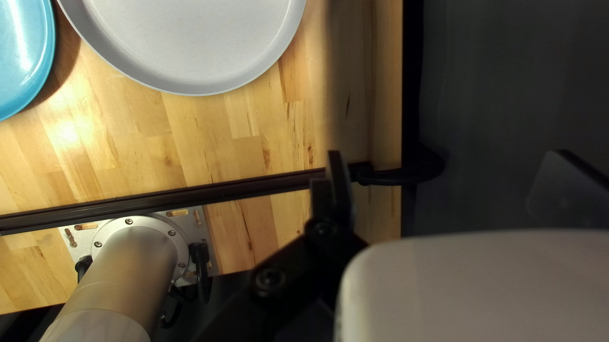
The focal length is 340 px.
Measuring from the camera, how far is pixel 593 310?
0.201 ft

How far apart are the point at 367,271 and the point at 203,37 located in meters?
0.366

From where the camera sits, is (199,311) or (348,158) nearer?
(348,158)

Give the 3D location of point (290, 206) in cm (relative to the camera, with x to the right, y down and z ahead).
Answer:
(-1.6, 5.2, 47.3)

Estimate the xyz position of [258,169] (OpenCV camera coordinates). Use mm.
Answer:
(-57, 0, 447)

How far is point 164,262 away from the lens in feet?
1.337

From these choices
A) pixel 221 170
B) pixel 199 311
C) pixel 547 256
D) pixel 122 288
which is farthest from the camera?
pixel 199 311

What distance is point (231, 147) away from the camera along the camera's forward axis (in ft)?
1.411

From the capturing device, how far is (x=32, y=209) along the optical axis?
1.405ft

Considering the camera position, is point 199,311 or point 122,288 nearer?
point 122,288

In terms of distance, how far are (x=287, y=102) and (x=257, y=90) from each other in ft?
0.128

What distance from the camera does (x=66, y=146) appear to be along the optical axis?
40.3cm

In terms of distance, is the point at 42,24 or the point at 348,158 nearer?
the point at 42,24

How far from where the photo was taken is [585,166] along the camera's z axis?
12.4cm

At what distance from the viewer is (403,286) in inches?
2.68

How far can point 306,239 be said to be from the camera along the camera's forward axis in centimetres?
10.1

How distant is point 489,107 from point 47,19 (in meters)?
0.485

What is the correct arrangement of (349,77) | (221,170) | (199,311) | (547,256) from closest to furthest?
(547,256), (349,77), (221,170), (199,311)

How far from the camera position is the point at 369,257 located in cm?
7.6

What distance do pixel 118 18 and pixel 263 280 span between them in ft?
1.225

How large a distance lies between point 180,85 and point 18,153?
0.214m

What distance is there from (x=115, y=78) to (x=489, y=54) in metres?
0.424

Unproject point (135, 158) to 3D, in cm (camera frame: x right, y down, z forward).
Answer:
(-20.8, -1.4, 42.0)
